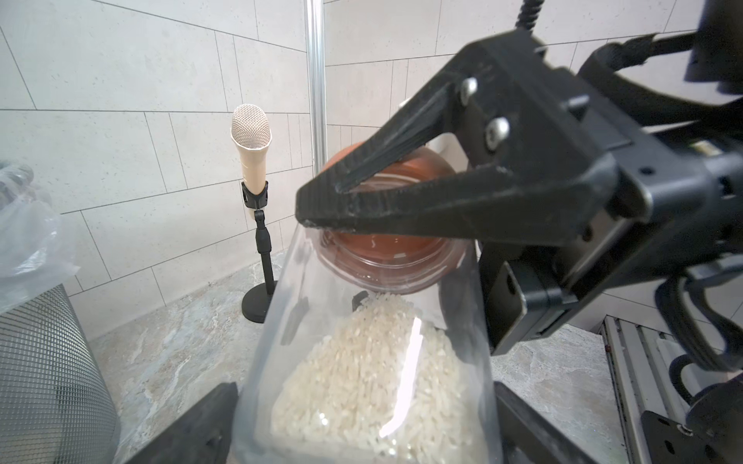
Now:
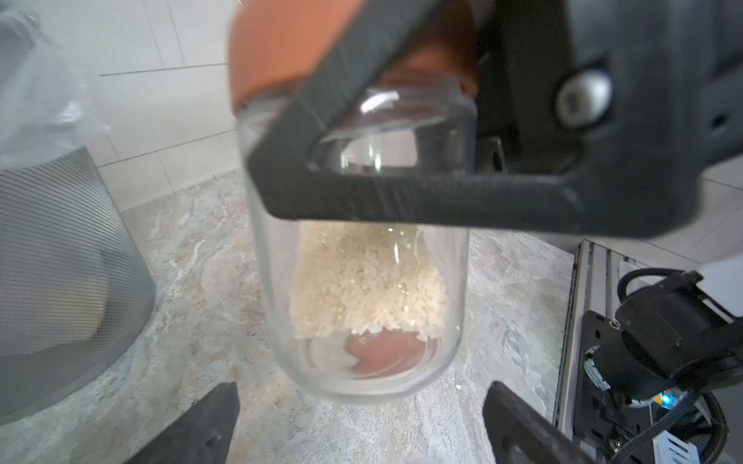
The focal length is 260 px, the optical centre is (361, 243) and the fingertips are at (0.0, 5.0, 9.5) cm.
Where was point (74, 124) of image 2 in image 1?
[33, 273]
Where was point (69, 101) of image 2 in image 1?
[34, 251]
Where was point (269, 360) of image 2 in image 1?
out of view
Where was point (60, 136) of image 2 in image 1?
[16, 287]
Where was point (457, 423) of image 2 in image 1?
out of view
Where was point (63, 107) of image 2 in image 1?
[27, 257]
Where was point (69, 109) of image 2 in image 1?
[31, 259]
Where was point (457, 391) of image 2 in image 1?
out of view
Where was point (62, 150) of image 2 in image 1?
[17, 301]
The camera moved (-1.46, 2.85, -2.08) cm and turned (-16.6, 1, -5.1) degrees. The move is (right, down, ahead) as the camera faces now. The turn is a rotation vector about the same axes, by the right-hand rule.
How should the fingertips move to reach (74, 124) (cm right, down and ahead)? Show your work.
In image 1: (33, 273)
Lens distortion: small
Corrected for the turn = (33, 273) rotated by (16.6, -1, 5.1) degrees = (14, 166)
Disparity in x = 14 - 74 = -60 px
Pixels from centre = 14 - 361 = -347 px
Depth = (focal length * move right - pixels from centre * move ahead) / disparity = (260 * (-1.46) - (-347) * (-2.08)) / (-60) = (-379.6 - 721.76) / (-60) = -1101.36 / (-60) = 18.4 cm
Right of the camera ~ -20.3 cm
Down from the camera ~ -8.0 cm
From the fingertips = (right, down, depth) - fingertips = (-20.3, -8.0, 18.4) - (0.0, 5.0, 9.5) = (-20.3, -13.0, 8.9) cm
Between the fingers? no
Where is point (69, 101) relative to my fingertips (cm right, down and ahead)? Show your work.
In image 1: (34, 251)
Lens distortion: small
Corrected for the turn = (34, 251) rotated by (16.6, -1, 5.1) degrees = (9, 141)
Disparity in x = 9 - 69 = -60 px
Pixels from centre = 9 - 361 = -352 px
Depth = (focal length * move right - pixels from centre * move ahead) / disparity = (260 * (-1.46) - (-352) * (-2.08)) / (-60) = (-379.6 - 732.16) / (-60) = -1111.76 / (-60) = 18.5 cm
Right of the camera ~ -20.8 cm
Down from the camera ~ -9.6 cm
From the fingertips = (right, down, depth) - fingertips = (-20.8, -9.6, 18.5) - (0.0, 5.0, 9.5) = (-20.8, -14.6, 9.0) cm
Between the fingers? no
